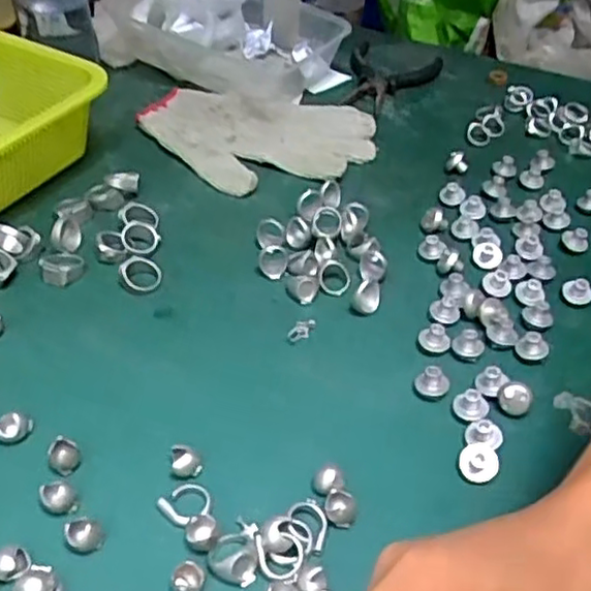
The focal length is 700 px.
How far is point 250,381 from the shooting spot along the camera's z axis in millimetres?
428

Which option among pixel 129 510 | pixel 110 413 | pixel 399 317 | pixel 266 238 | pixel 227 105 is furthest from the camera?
pixel 227 105

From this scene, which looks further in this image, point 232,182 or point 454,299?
point 232,182

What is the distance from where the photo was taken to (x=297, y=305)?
47.8cm

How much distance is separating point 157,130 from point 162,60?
0.138 m

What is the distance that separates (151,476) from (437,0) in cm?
165.9

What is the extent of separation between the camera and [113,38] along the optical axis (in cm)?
74.5

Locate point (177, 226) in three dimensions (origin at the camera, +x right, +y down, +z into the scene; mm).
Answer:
(-90, -52, 545)

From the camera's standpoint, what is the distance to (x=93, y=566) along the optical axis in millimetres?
343

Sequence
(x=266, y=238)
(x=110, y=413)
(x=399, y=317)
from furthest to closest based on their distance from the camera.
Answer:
(x=266, y=238) > (x=399, y=317) > (x=110, y=413)

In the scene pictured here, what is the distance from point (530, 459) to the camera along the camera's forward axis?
388mm

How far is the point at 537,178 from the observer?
0.588 m

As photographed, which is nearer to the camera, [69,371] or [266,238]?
[69,371]

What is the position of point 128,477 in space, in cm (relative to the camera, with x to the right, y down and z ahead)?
(-8.8, 9.7, 38.0)

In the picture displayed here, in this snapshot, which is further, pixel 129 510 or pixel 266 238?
pixel 266 238

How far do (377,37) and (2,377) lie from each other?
57.7 cm

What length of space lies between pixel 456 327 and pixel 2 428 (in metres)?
0.280

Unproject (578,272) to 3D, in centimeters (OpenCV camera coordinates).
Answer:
(20.8, -1.7, 50.0)

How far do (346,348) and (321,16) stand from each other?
449 mm

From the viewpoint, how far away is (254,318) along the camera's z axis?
0.470m

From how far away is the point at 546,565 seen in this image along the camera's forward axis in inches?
8.43

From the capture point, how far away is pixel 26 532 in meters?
0.354

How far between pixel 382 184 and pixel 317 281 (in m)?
0.143
